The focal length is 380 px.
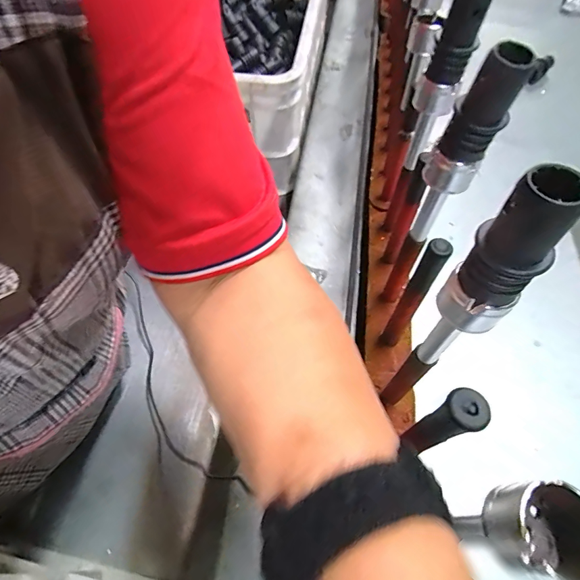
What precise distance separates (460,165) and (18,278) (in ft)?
0.828

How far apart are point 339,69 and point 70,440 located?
724 millimetres

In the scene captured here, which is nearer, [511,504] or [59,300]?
[511,504]

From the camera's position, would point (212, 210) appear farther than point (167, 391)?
No

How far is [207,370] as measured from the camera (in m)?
0.197

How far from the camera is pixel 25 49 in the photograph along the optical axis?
5.28 inches

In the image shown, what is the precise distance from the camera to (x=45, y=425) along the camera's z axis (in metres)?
0.332

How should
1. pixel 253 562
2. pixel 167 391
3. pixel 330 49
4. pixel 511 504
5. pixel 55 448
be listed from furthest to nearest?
pixel 330 49 > pixel 167 391 > pixel 55 448 > pixel 253 562 > pixel 511 504

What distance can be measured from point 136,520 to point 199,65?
502 mm

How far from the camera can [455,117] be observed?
0.234m

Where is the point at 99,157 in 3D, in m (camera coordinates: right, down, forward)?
(-0.084, -0.058, 0.169)

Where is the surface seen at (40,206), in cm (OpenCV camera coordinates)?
(-9.8, -3.3, 15.0)

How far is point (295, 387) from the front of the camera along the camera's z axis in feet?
0.539

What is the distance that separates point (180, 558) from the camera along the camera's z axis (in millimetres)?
440

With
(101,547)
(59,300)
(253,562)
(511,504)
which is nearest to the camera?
(511,504)

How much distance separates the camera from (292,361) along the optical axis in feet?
0.576

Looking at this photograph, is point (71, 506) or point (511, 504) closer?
point (511, 504)

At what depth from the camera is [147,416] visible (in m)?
0.523

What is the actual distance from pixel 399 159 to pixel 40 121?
379 millimetres

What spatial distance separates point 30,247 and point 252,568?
0.272 metres

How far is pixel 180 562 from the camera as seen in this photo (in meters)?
0.438

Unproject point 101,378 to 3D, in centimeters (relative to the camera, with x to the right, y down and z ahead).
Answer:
(-18.4, 8.7, 37.4)

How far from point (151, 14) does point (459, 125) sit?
0.175 metres
